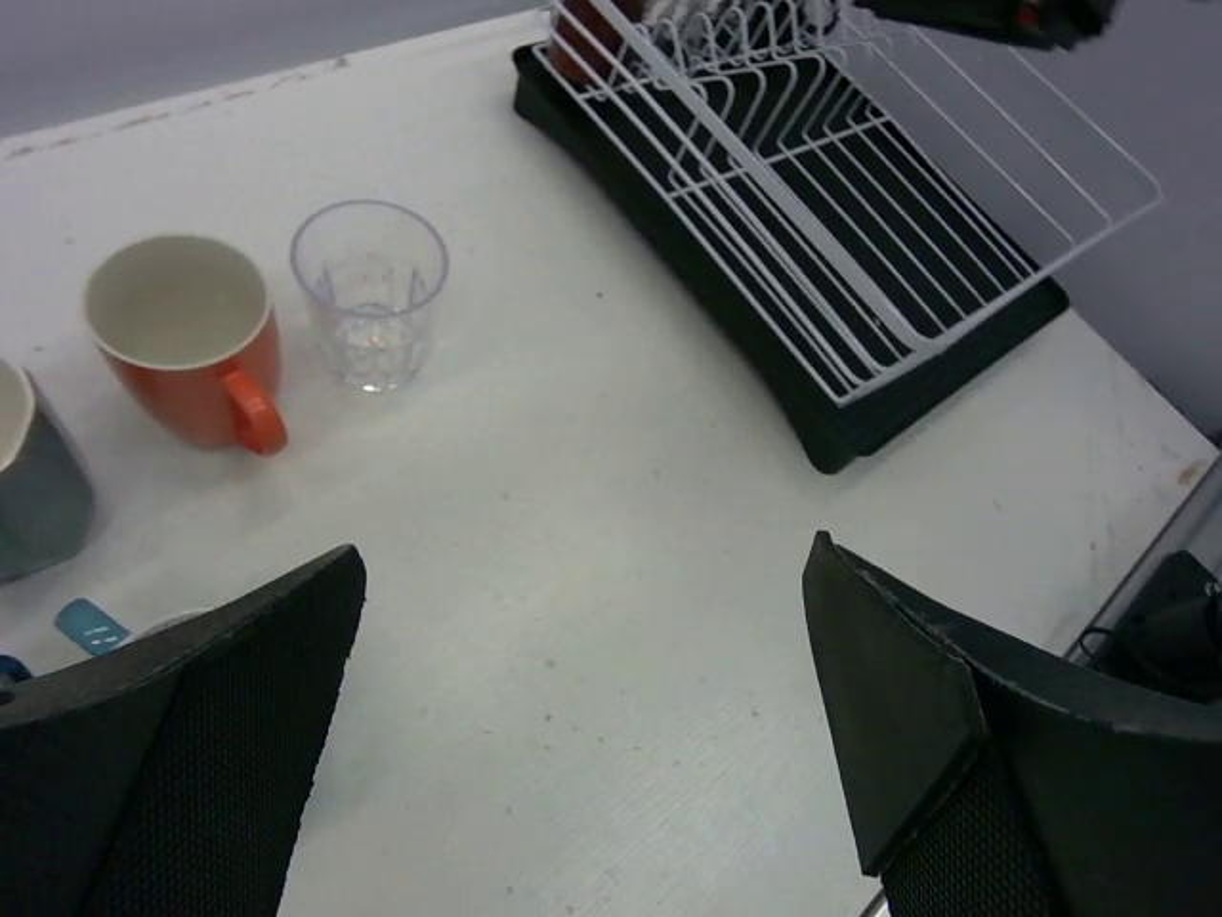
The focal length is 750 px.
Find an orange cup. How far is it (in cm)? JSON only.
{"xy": [180, 319], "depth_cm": 37.0}
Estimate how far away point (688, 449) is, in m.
0.511
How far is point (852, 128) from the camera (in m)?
0.651
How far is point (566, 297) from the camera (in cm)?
54.2
